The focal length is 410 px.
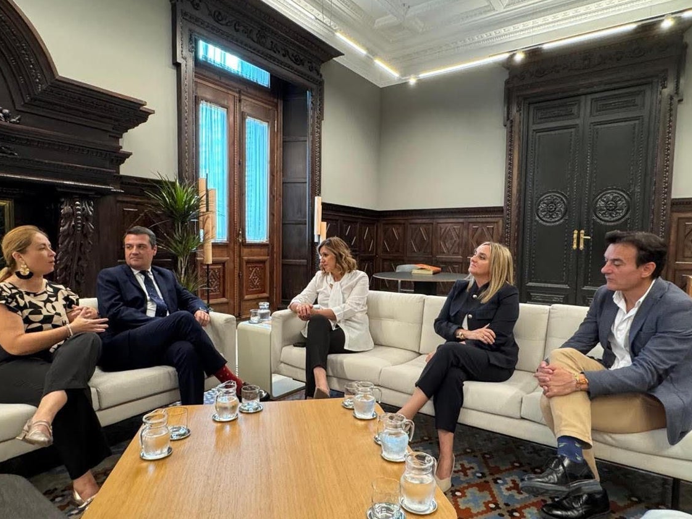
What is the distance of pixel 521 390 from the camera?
6.38 ft

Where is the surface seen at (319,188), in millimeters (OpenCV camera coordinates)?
(-363, -981, 5671)

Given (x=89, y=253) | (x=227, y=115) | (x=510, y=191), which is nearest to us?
(x=89, y=253)

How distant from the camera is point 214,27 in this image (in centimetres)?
421

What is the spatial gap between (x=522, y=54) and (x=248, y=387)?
16.5 ft

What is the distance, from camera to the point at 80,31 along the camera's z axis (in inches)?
129

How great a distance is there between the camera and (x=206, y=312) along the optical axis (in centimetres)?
265

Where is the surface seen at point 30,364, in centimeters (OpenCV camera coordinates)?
(-137, 46, 179)

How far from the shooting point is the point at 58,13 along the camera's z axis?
3143 mm

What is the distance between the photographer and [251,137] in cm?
528

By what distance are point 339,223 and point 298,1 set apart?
289cm

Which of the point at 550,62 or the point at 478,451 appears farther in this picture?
the point at 550,62

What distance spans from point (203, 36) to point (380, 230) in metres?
3.99

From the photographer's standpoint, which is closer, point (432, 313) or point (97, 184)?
point (432, 313)

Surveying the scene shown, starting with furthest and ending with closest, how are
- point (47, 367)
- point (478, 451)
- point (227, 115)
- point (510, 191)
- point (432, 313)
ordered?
point (510, 191) > point (227, 115) > point (432, 313) > point (478, 451) > point (47, 367)

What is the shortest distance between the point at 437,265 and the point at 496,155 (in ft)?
6.08

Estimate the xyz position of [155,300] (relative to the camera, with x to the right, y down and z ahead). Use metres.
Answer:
(-1.16, 0.25, 2.51)

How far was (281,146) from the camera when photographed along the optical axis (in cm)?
566

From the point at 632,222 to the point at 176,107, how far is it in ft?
17.7

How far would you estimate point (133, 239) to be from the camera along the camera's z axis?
7.99 feet

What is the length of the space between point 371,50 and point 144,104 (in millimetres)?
3846

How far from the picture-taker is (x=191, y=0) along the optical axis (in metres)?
3.98

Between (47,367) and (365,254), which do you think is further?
(365,254)
